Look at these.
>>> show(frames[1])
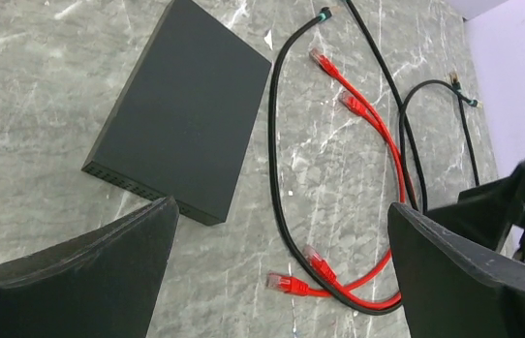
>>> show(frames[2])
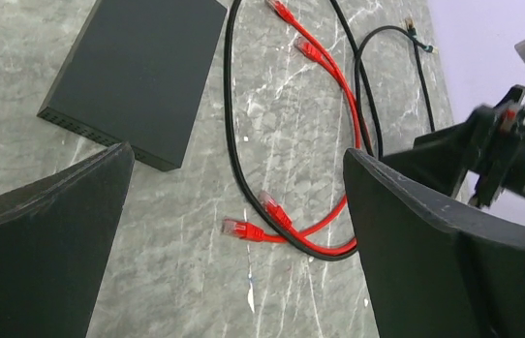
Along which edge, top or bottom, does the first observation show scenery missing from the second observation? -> Top.
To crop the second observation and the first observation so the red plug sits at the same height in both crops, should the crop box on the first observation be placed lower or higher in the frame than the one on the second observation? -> Lower.
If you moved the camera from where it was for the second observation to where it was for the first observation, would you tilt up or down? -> Up.
